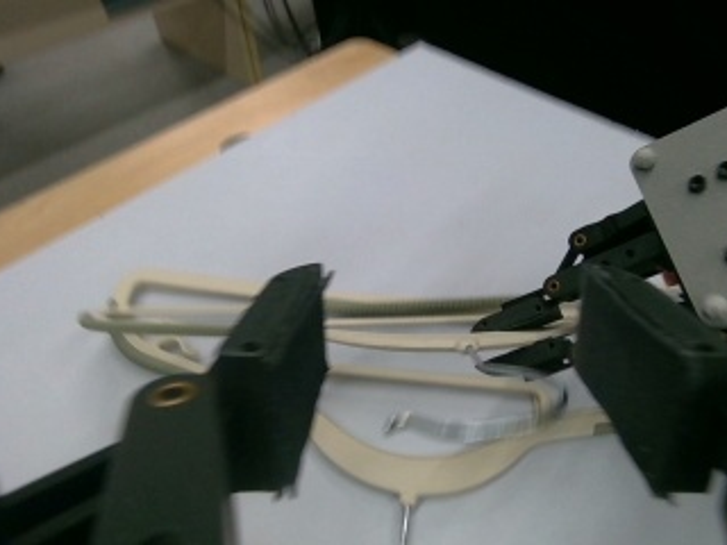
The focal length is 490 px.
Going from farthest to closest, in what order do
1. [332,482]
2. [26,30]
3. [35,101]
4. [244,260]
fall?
[35,101], [26,30], [244,260], [332,482]

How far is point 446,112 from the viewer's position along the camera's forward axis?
485 mm

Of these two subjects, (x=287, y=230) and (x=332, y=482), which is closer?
(x=332, y=482)

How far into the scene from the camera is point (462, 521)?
0.814ft

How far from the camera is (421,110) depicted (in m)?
0.490

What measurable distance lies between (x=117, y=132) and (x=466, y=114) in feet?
4.532

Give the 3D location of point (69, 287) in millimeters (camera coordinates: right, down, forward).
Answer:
(-206, 10, 362)

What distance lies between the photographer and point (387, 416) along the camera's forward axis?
287mm

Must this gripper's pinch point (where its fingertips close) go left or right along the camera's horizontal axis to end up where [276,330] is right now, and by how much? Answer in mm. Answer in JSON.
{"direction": "left", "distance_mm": 32}

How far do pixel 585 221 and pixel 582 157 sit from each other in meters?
0.084

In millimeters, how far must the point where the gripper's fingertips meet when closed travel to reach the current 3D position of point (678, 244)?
73

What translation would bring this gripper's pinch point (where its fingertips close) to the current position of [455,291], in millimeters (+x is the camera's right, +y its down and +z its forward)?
(47, 6, 230)

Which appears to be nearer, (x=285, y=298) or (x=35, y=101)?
(x=285, y=298)

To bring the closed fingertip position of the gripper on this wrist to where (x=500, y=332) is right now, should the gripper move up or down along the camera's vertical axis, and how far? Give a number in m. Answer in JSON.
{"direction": "down", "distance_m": 0.021}

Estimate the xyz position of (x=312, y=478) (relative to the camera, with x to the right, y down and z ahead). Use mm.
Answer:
(-27, 111, 267)

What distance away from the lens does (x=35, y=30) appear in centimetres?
120.4

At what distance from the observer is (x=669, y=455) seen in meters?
0.068

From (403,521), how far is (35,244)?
36.6cm

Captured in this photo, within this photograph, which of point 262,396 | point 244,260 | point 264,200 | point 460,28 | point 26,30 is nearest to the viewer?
point 262,396

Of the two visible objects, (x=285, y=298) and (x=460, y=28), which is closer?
(x=285, y=298)

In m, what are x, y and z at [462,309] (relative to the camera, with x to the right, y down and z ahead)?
(0.067, 0.025, 0.326)

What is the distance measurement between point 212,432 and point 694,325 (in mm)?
70

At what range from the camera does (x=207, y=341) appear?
0.325 meters

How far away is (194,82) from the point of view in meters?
1.716

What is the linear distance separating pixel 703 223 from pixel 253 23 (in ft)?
5.768

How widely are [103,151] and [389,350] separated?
57.34 inches

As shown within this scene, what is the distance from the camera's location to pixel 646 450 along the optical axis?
0.073 meters
